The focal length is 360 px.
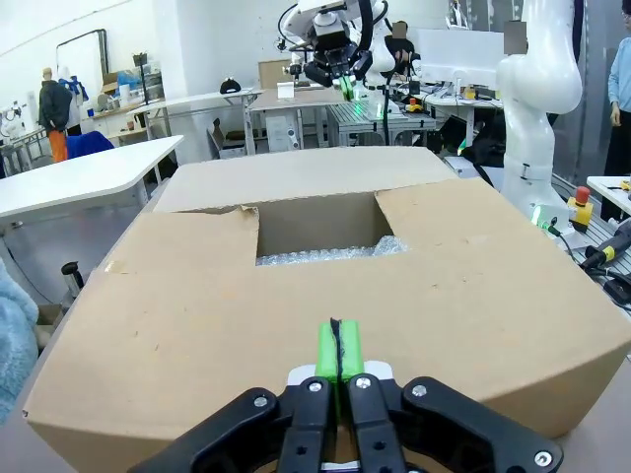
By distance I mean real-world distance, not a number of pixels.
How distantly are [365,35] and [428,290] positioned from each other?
1.756 ft

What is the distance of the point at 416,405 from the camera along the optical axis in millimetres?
89

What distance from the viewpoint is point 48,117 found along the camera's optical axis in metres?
3.57

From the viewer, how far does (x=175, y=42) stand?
121.81 inches

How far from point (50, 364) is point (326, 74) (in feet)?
1.84

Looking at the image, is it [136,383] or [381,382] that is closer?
[381,382]

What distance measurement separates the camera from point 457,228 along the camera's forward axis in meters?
0.27

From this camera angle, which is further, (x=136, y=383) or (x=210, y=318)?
(x=210, y=318)

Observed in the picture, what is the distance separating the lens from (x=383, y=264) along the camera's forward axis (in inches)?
8.88

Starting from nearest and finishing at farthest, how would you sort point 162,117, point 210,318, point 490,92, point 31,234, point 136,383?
1. point 136,383
2. point 210,318
3. point 490,92
4. point 31,234
5. point 162,117

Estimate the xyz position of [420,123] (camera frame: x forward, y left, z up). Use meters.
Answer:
(2.027, -0.649, 0.716)

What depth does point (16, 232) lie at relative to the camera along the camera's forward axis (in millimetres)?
2744

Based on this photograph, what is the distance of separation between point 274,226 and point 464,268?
206 mm

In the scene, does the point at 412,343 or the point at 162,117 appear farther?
the point at 162,117

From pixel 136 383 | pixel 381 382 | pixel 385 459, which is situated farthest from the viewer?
pixel 136 383

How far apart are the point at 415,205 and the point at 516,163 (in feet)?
1.53

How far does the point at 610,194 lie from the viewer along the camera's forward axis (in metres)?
0.74

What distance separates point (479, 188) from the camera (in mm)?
332

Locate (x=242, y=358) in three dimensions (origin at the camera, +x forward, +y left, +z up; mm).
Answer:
(156, 33, -54)

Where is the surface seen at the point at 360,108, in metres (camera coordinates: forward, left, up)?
(2.405, -0.331, 0.941)

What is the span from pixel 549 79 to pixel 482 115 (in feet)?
6.14

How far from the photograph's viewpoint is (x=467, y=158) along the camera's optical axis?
6.867 feet

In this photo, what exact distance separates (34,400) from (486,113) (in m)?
2.54
